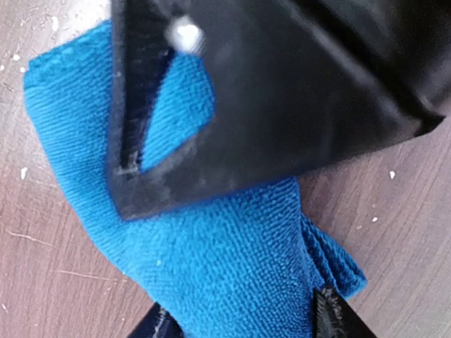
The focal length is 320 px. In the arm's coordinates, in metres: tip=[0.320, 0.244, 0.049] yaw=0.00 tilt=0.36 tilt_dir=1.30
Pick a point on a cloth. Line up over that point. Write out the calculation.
Cloth: pixel (235, 264)
Going straight down, the gripper lands at: (250, 300)
Offset right in the image ~ -0.006 m
Offset up in the image ~ 0.026 m
Image right, in the arm's axes = (cos(yaw), sin(yaw)) = (cos(0.00), sin(0.00)) = (1.000, 0.000)
Image up, in the arm's axes = (-sin(yaw), cos(yaw)) = (0.000, 1.000)
Move = offset right * image right + offset up * image up = -0.006 * (1.000, 0.000) + 0.026 * (0.000, 1.000) = (-0.006, 0.026) m
New position = tip + move = (0.320, 0.244) + (-0.006, 0.026) = (0.314, 0.270) m
Distance to move = sqrt((-0.006)**2 + 0.026**2) = 0.027 m
Lined up before moving (within 0.02 m)? 0.027 >= 0.02, so no
